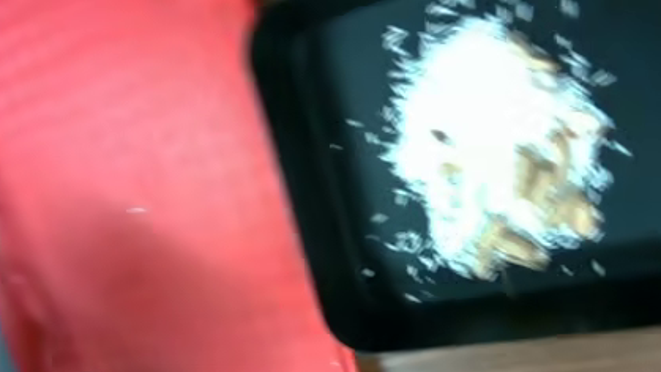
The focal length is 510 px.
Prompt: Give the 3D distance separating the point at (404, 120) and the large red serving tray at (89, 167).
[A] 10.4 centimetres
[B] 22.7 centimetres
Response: [B] 22.7 centimetres

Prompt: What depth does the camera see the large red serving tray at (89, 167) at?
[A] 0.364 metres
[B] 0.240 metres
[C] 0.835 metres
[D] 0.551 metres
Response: [A] 0.364 metres

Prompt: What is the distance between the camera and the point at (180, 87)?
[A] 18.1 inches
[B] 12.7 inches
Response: [B] 12.7 inches

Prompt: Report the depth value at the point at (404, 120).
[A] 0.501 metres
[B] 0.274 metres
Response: [B] 0.274 metres

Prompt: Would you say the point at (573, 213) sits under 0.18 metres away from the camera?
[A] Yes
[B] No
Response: [B] No

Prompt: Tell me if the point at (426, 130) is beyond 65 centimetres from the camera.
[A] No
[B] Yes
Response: [A] No

